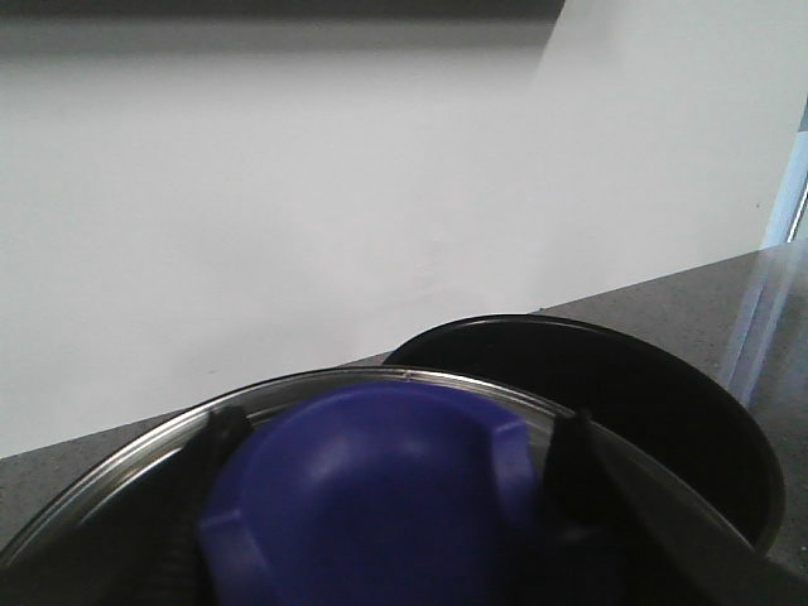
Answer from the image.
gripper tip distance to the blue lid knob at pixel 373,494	2 cm
